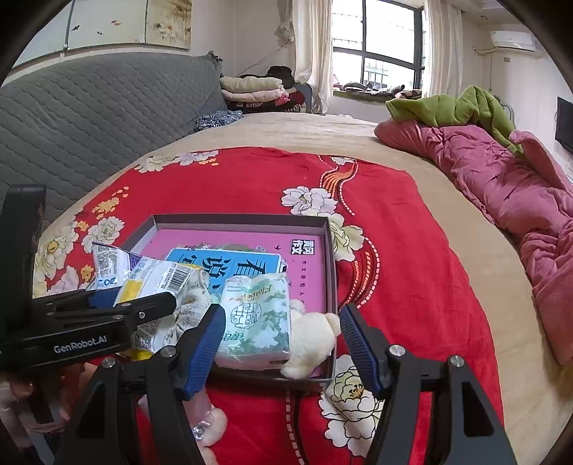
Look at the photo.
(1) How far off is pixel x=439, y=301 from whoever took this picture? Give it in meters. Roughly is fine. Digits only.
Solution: 0.22
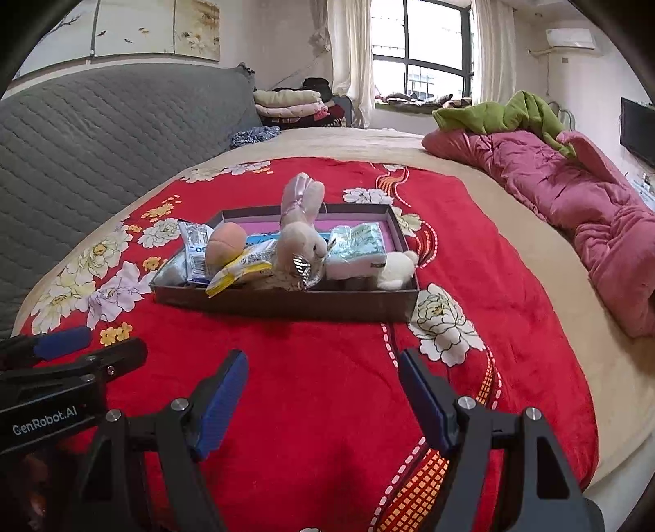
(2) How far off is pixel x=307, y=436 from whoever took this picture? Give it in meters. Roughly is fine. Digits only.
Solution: 0.16
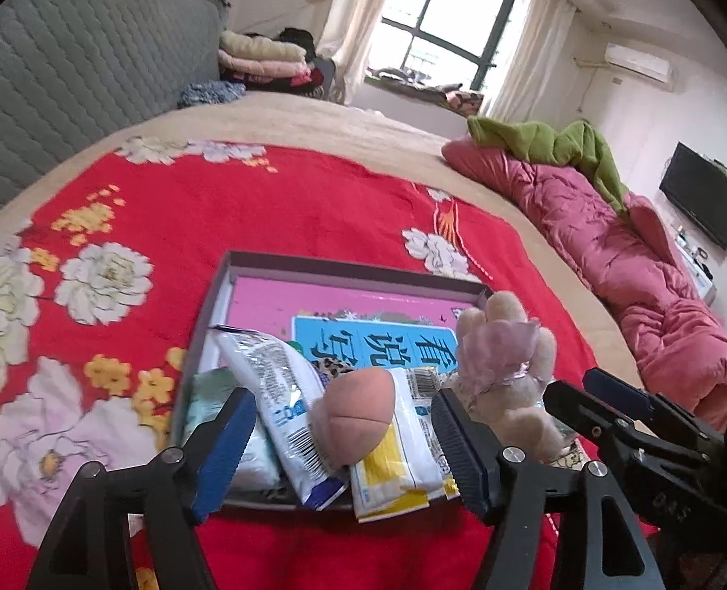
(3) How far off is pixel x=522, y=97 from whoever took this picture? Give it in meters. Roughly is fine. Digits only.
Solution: 2.28
